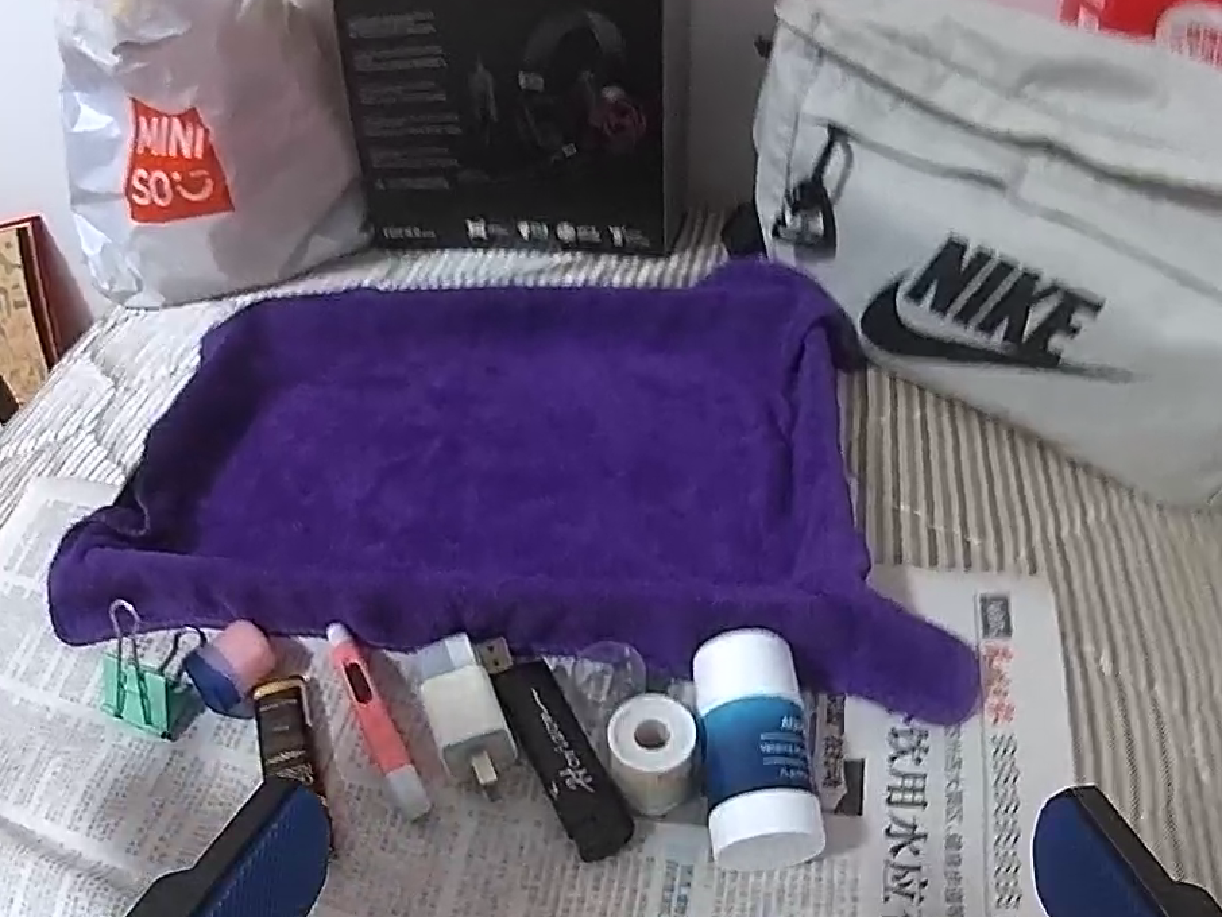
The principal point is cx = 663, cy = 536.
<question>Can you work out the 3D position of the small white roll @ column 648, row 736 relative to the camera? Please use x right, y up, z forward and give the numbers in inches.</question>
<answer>(-0.5, -2.5, 10.7)</answer>
